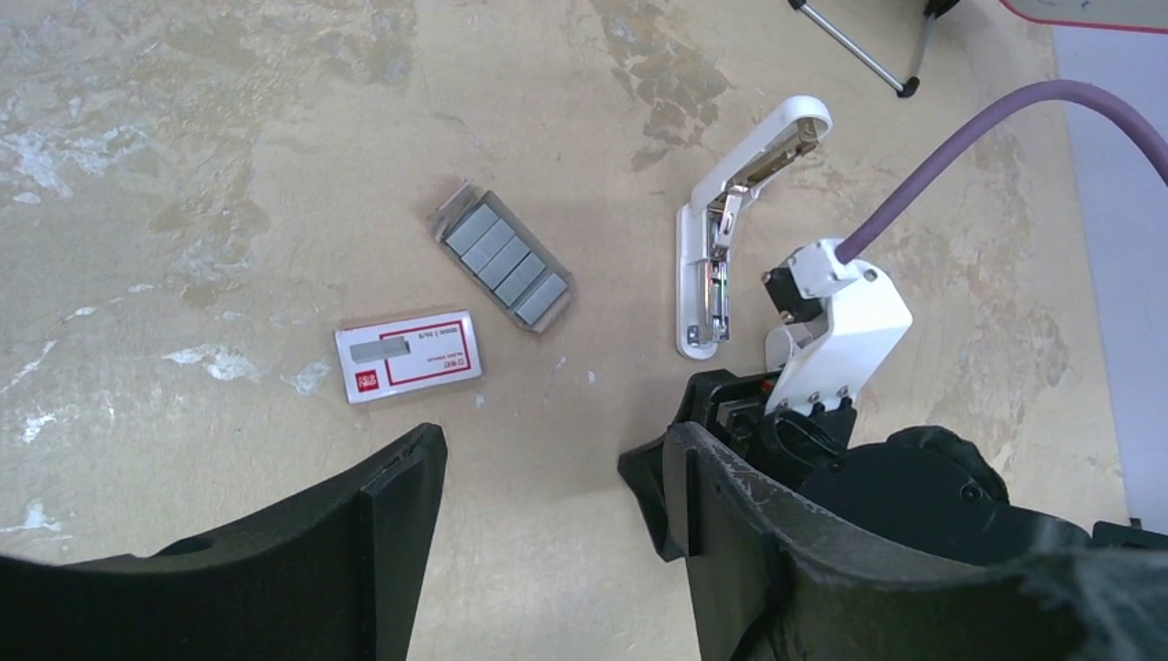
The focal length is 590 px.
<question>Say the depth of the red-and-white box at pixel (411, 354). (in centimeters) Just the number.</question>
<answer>30.3</answer>
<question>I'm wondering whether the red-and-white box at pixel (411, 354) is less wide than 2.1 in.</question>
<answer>Yes.</answer>
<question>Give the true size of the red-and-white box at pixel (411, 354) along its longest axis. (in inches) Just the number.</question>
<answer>2.7</answer>
